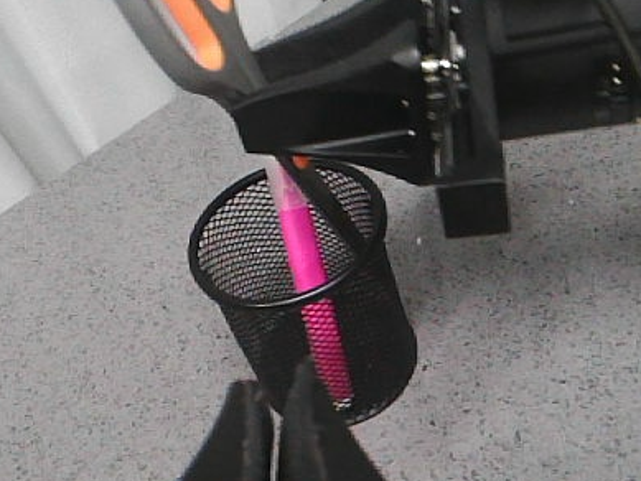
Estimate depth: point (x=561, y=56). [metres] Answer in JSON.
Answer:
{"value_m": 0.240}
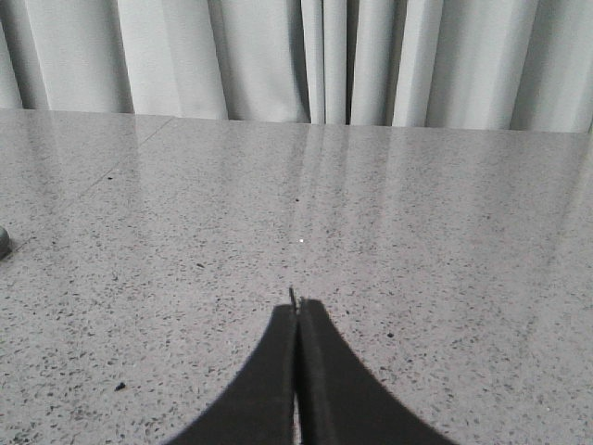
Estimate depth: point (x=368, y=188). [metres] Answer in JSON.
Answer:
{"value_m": 0.410}
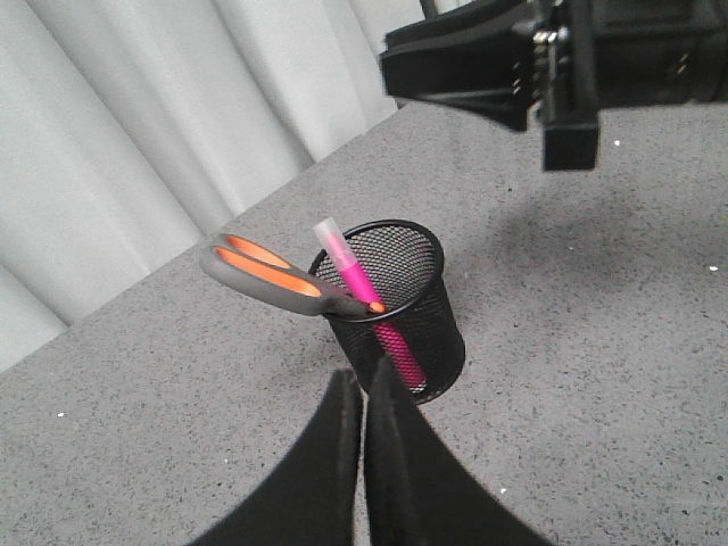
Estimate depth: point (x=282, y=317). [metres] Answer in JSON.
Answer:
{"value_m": 0.478}
